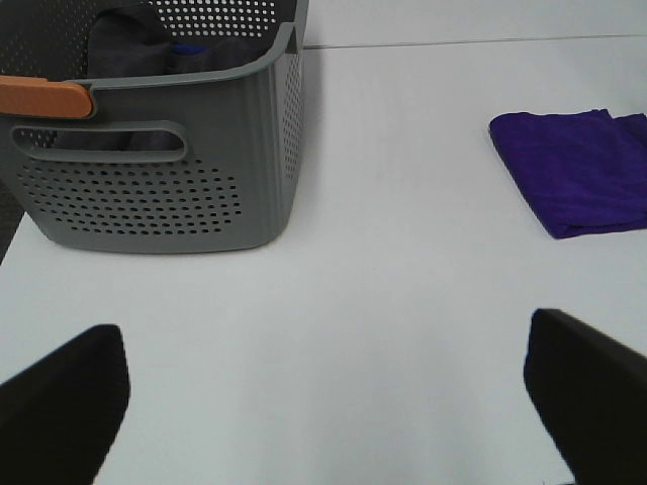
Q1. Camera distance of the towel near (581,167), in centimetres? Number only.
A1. 49.5

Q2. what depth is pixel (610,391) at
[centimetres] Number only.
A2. 9.0

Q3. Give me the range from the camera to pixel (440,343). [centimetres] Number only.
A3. 39.0

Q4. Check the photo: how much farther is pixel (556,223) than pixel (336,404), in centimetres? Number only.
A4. 9.6

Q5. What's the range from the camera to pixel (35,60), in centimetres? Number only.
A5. 45.1

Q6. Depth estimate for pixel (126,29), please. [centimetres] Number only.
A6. 58.5

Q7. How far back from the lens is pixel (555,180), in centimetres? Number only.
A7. 48.5

